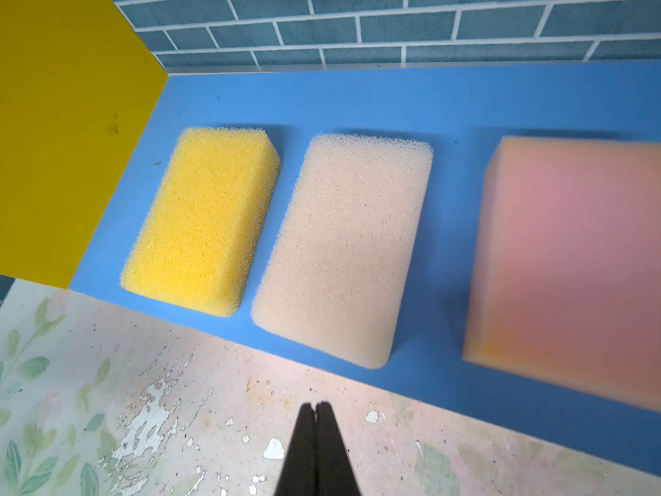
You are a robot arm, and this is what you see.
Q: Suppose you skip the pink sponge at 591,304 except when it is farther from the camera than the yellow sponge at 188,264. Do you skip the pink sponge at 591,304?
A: yes
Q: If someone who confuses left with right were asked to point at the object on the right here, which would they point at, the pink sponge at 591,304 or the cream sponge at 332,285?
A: the cream sponge
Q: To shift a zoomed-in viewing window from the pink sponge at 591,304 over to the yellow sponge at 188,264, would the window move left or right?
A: left
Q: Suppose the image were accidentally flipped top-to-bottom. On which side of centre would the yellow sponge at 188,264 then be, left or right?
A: left
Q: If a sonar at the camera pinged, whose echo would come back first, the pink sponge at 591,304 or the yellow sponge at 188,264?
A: the pink sponge
